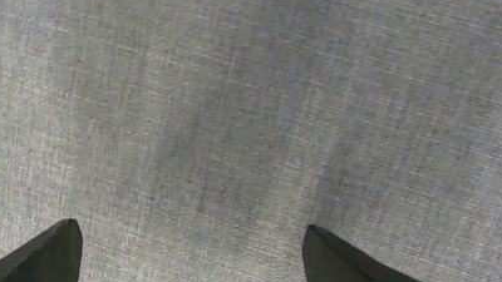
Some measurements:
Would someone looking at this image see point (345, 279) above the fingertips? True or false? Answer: False.
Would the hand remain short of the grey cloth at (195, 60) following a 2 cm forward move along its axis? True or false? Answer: True.
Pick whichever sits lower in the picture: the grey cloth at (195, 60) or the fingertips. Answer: The fingertips.
